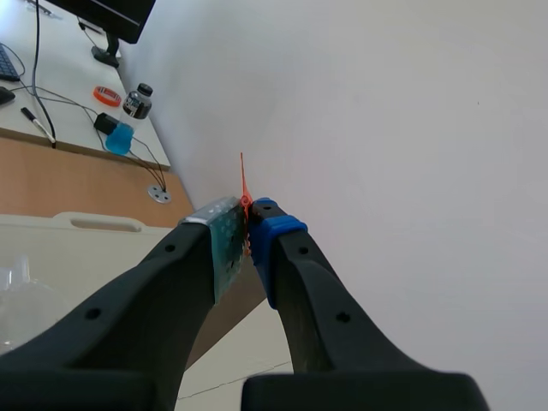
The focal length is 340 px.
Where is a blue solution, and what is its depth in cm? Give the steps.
Location: (118, 140)
Opposite edges: (113, 152), (127, 125)
Size in pixels = √((127 - 113)² + (152 - 125)²) = 30 px
Physical size ≈ 9.2 cm
Distance from the camera = focal length · physical size / size in pixels = 340 · 9.2 / 30 = 104.3 cm
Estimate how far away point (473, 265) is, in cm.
52.1
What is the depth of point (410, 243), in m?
0.591
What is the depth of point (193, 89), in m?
1.100
